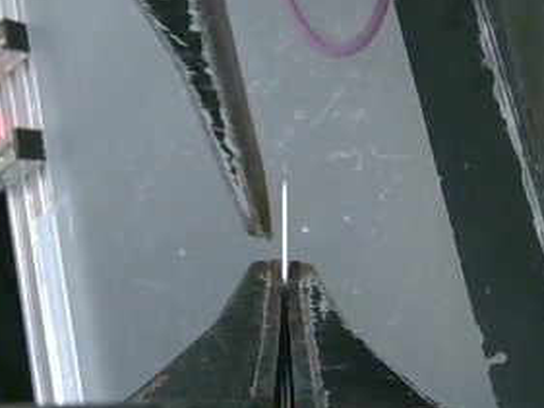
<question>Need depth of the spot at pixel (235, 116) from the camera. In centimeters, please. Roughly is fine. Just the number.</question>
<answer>14</answer>
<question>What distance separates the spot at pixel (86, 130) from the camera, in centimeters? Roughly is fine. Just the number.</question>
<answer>64</answer>
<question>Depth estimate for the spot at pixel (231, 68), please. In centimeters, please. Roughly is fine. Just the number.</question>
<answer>14</answer>
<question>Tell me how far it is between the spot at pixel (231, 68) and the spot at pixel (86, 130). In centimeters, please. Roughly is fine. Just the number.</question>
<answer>52</answer>
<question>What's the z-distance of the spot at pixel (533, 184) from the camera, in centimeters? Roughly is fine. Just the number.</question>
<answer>36</answer>
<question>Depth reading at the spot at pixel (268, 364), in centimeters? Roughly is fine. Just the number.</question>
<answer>9</answer>
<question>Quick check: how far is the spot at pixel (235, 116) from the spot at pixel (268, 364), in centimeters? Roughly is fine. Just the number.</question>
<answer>6</answer>
